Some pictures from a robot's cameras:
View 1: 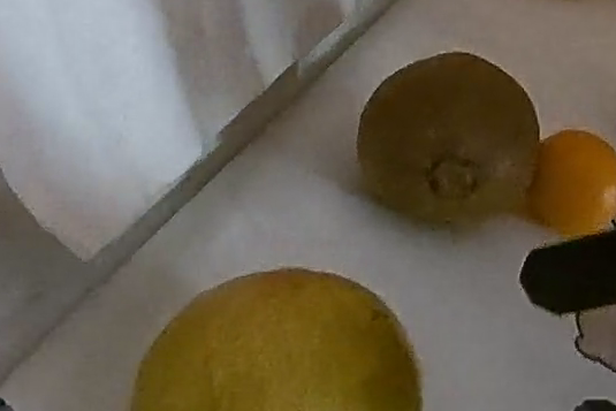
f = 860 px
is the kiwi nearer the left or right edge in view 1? Right
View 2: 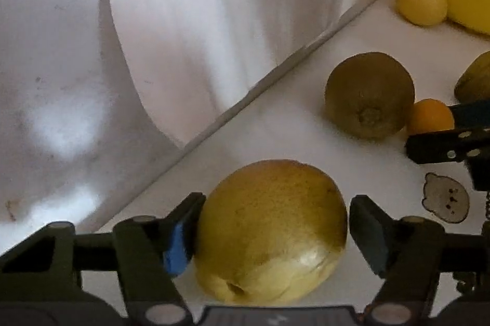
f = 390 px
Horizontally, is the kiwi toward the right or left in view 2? Right
